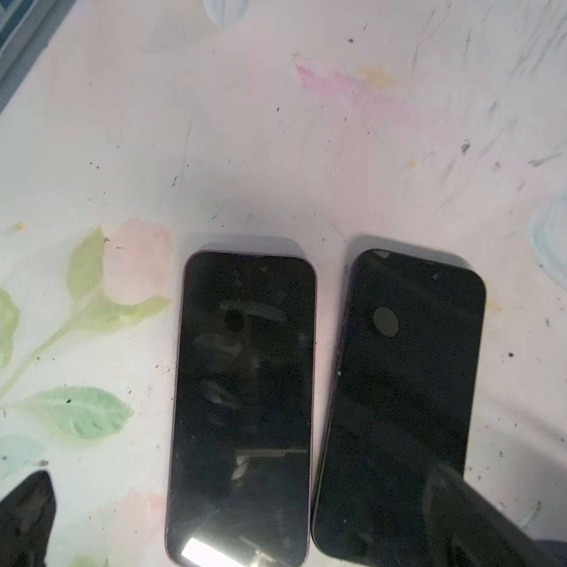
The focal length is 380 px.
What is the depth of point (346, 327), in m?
0.209
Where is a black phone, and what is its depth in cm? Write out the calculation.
Pixel: (241, 439)
Edges: (175, 408), (311, 416)
Size in the image = √((311 - 175)² + (416 - 408)²) = 136 px
Real size ≈ 7.1 cm
Depth = focal length × real size / size in the image = 380 × 7.1 / 136 = 19.8 cm
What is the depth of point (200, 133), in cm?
22.9
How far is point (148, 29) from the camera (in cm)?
23.8
